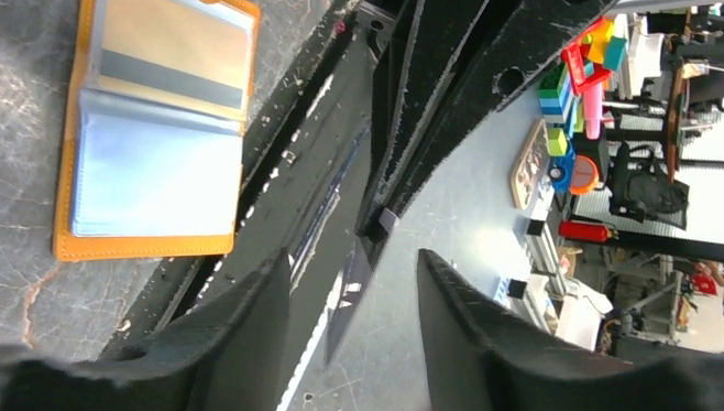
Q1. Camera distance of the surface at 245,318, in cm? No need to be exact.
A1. I'd say 9 cm.

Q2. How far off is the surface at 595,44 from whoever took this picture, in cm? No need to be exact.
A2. The depth is 78 cm.

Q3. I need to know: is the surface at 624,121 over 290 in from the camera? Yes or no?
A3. no

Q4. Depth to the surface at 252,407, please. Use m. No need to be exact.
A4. The surface at 252,407 sits about 0.09 m away.

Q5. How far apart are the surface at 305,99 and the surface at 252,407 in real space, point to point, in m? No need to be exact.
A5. Somewhere around 0.29 m.

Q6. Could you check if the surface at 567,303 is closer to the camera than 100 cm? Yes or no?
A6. yes

